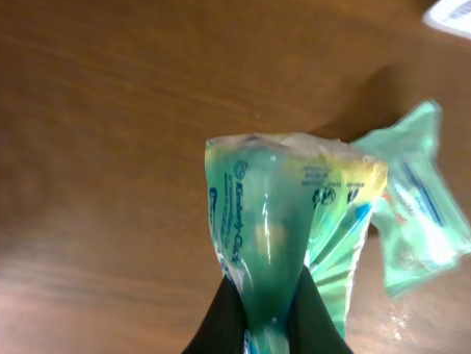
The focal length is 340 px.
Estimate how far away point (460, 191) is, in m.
0.277
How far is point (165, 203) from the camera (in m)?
0.270
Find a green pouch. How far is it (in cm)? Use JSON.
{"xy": [428, 237], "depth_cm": 24.6}
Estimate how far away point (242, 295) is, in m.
0.075
